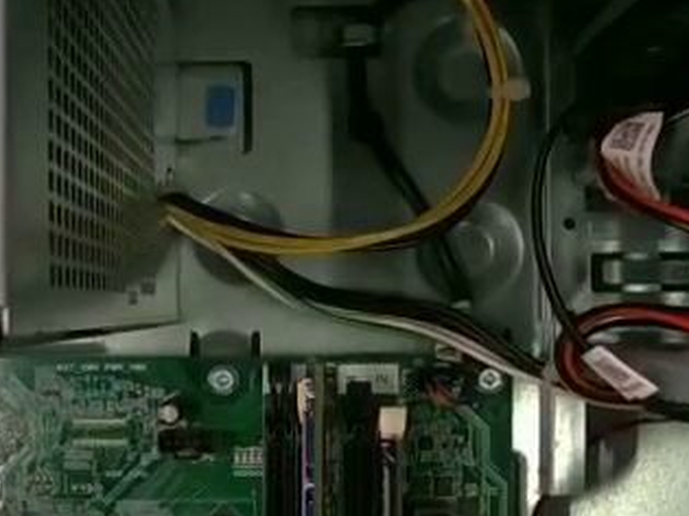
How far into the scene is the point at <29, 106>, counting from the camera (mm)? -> 106
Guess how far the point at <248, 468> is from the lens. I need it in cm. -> 23.3
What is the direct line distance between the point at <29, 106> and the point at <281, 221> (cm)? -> 14.5
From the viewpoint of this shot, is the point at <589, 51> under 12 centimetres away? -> No
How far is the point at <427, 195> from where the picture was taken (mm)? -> 251
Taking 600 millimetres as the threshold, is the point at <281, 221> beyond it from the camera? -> No
